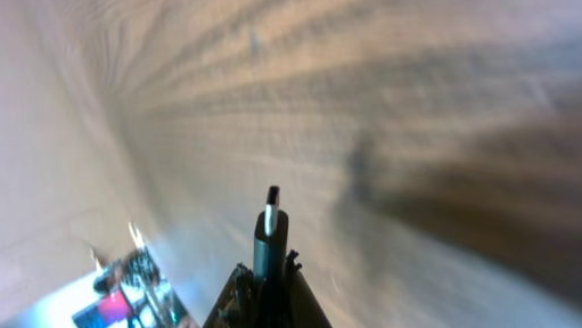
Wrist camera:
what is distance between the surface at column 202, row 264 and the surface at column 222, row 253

~9 cm

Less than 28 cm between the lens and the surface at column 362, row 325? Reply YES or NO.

YES

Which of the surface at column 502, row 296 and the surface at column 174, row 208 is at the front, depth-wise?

the surface at column 502, row 296

